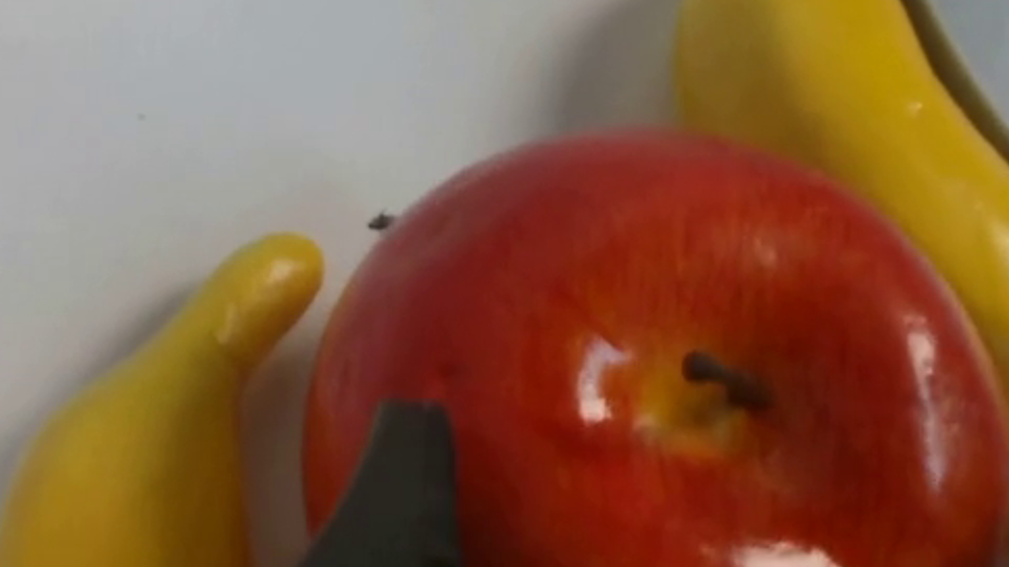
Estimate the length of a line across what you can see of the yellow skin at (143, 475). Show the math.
True size ≈ 2.8 cm
Edge pixels: (28, 452), (242, 495)
Size in the image = sqrt((242 - 28)^2 + (495 - 452)^2) = 218 px
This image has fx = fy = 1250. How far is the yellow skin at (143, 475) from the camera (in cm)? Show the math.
Distance from the camera = focal length * true size / size in the image = 1250 * 2.8 / 218 = 16.1 cm
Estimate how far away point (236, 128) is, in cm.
20.5
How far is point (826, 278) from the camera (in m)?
0.128
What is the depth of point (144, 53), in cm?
20.8
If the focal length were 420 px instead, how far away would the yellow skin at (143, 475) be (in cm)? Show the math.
Distance from the camera = focal length * true size / size in the image = 420 * 2.8 / 218 = 5.4 cm
